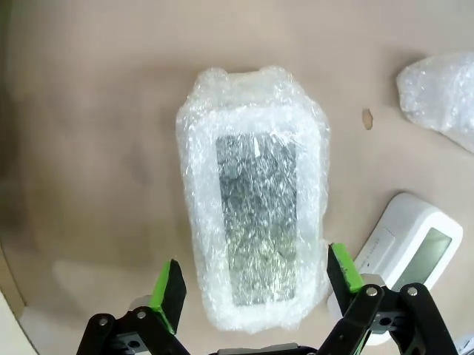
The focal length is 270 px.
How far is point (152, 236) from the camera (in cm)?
21.2
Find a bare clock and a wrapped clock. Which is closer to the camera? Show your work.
Bare clock: pixel (411, 252), depth: about 18.1 cm
Wrapped clock: pixel (252, 200), depth: about 15.1 cm
Comparison: 15.1 < 18.1
Closer: wrapped clock
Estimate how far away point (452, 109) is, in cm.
14.8
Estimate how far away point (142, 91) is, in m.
0.175
